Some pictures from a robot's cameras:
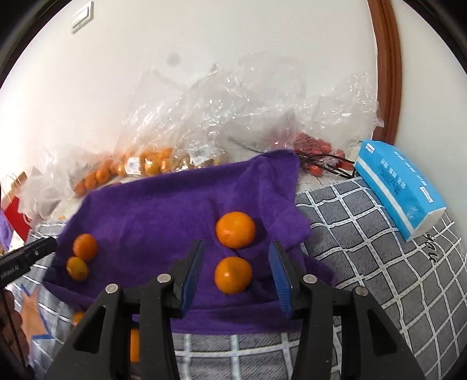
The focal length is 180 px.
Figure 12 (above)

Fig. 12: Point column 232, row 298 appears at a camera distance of one hundred forty-four millimetres.
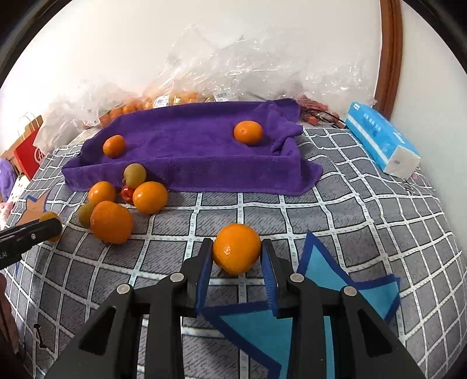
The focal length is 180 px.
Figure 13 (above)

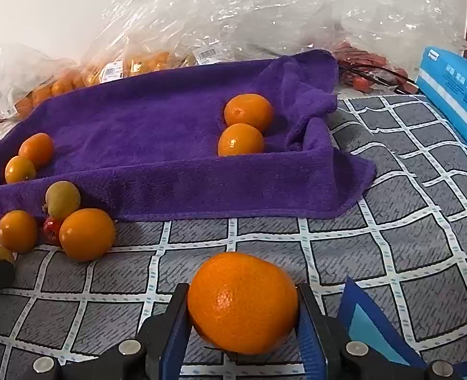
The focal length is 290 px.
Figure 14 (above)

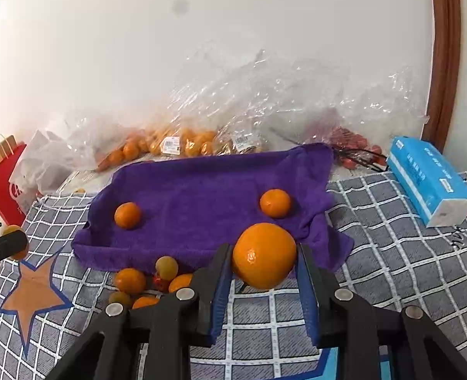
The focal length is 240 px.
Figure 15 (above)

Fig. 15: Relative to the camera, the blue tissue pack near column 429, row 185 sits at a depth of two hundred thirty-three millimetres.
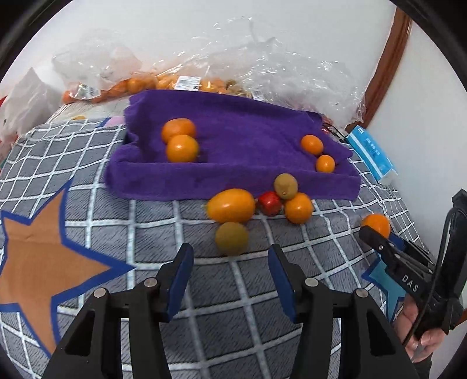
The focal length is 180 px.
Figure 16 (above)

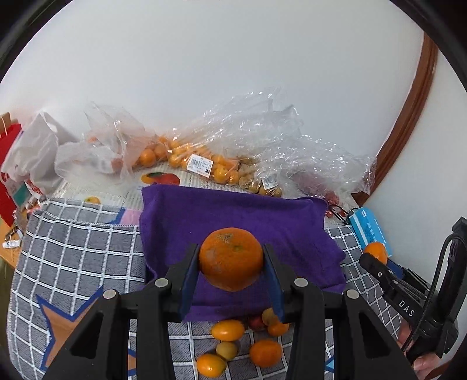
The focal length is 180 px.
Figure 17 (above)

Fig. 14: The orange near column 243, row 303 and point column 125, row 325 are seventy-six millimetres apart.
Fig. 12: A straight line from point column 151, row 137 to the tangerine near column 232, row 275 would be three hundred twenty-seven millimetres long.
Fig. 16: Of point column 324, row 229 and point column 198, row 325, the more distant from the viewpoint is point column 324, row 229.
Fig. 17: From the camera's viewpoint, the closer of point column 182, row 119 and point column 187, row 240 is point column 187, row 240.
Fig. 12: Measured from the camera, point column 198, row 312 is one hundred ten millimetres away.
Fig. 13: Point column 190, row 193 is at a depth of one hundred eighty-nine millimetres.
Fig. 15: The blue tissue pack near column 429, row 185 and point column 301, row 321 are two hundred thirty-nine millimetres apart.
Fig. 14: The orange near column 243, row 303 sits ninety-one millimetres from the camera.
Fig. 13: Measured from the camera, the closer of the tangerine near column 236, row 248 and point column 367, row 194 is the tangerine near column 236, row 248.
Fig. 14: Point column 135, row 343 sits seventy-four millimetres from the camera.
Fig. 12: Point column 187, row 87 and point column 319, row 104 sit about two hundred eighty-eight millimetres from each other.
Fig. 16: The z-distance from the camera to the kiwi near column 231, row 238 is one hundred thirty-two millimetres.
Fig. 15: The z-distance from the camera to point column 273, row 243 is one hundred four millimetres.
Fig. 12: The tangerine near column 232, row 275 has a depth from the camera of one hundred thirty-eight millimetres.
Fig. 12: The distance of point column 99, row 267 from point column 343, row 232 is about three hundred fifteen millimetres.
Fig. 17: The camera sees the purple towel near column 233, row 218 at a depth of three hundred thirty-six millimetres.
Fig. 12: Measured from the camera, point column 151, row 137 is three hundred thirty-four millimetres away.
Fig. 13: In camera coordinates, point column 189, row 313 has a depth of sixty-one millimetres.
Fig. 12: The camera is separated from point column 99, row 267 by one hundred seventy-five millimetres.
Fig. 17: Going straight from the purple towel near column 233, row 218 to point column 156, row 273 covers one hundred eighty millimetres.
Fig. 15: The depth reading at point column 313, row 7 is three hundred seventy-three millimetres.
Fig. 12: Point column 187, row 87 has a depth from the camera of three hundred eleven millimetres.
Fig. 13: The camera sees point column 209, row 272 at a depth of ninety-four millimetres.
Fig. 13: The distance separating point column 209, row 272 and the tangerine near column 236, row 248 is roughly twenty-one millimetres.
